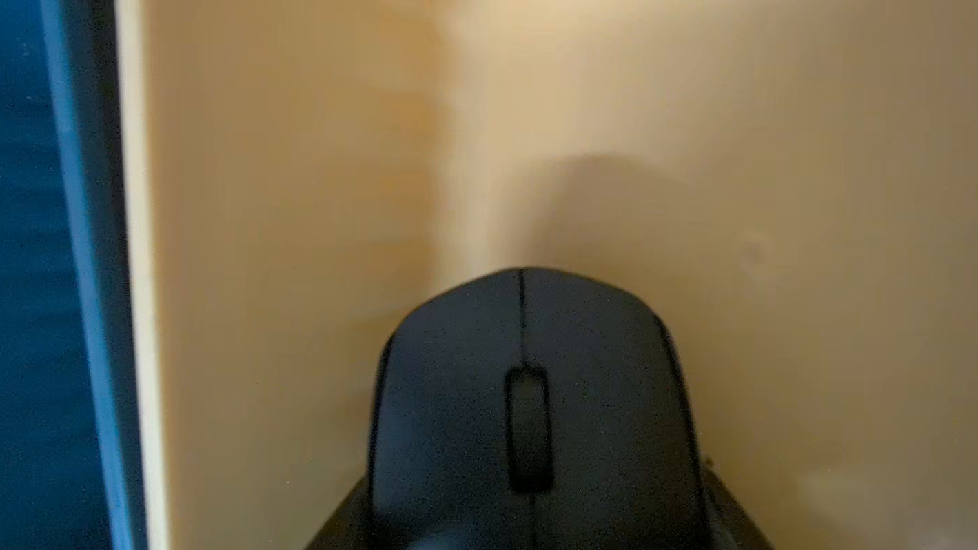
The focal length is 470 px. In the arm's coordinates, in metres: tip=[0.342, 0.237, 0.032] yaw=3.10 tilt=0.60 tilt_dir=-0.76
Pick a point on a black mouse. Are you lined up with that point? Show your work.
Black mouse: pixel (531, 397)
Spot straight below the gripper: (532, 500)
Gap right in the picture ≈ 0.008 m
Gap up in the picture ≈ 0.027 m
Picture right, in the arm's axes = (cos(yaw), sin(yaw)) = (cos(3.10), sin(3.10)) = (-0.999, 0.042)
Picture up, in the arm's axes = (-sin(yaw), cos(yaw)) = (-0.042, -0.999)
Move = gap right × picture right + gap up × picture up = 0.008 × (-0.999, 0.042) + 0.027 × (-0.042, -0.999) = (-0.009, -0.027) m
New position = tip + move = (0.342, 0.237) + (-0.009, -0.027) = (0.333, 0.210) m
Distance to move = √((-0.009)² + (-0.027)²) = 0.028 m
Lined up (within 0.02 m)? 0.028 ≥ 0.02, so no
